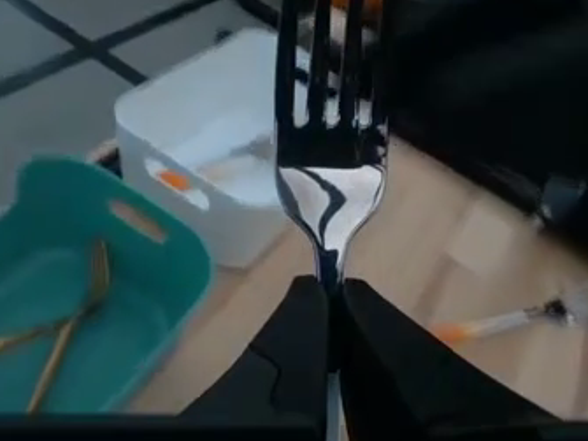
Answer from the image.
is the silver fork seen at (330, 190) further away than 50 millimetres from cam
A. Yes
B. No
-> A
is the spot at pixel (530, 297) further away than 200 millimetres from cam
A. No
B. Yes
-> B
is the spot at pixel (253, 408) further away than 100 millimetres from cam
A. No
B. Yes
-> A
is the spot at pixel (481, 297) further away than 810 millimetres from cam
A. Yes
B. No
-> B
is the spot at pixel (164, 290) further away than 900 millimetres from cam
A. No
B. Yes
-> A
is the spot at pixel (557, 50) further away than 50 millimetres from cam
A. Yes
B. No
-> A
